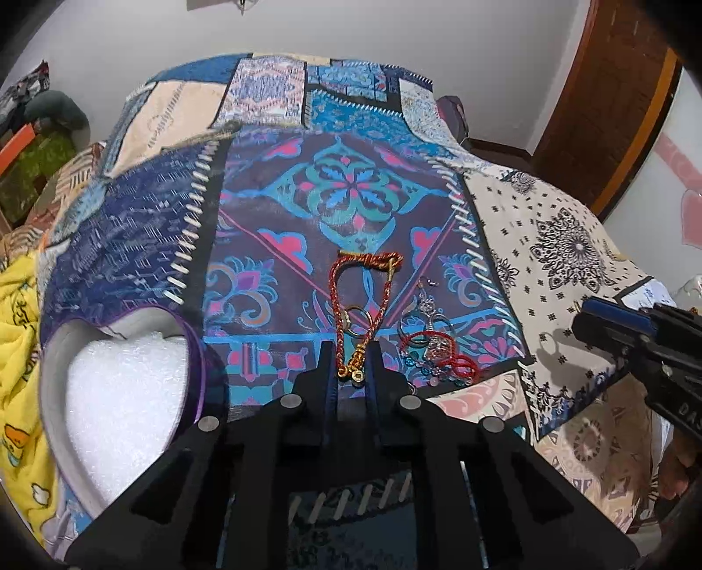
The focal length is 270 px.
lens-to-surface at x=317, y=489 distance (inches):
3.4
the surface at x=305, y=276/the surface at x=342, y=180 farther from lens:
surface at x=342, y=180
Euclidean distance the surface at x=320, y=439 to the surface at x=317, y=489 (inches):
1.7
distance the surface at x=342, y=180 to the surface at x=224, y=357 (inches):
5.4
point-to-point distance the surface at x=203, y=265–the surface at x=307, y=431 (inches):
4.5
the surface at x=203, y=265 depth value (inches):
5.5
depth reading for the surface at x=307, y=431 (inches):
2.7
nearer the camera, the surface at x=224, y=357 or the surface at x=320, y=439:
surface at x=320, y=439
